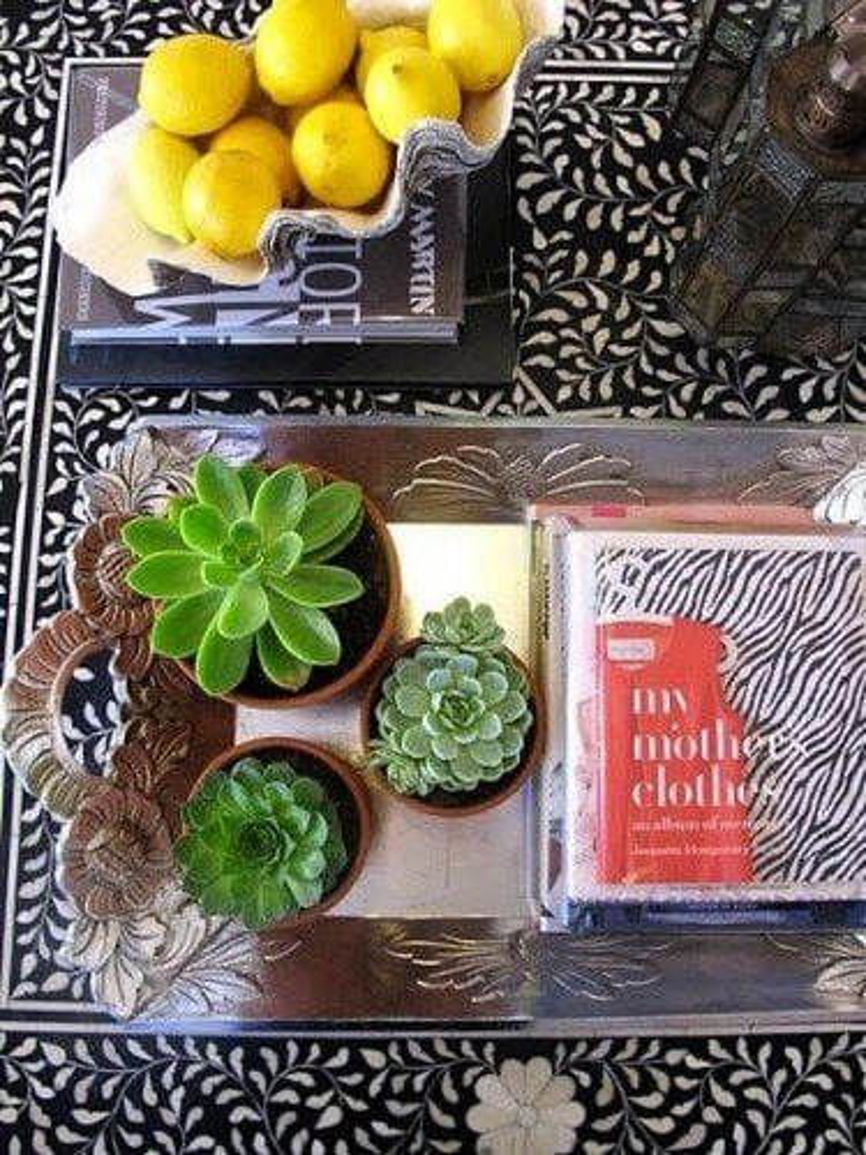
Between the point at (617, 892) and the stack of book located at (296, 296), the distance is 0.5 m.
The estimated depth of the yellow lemon located at (160, 181) from the camera is 1.3 m.
From the black book cover located at (345, 359) to the terracotta pot located at (349, 622) it is 0.2 m.
Looking through the camera, the hardcover book located at (289, 296) is about 1.4 m away.
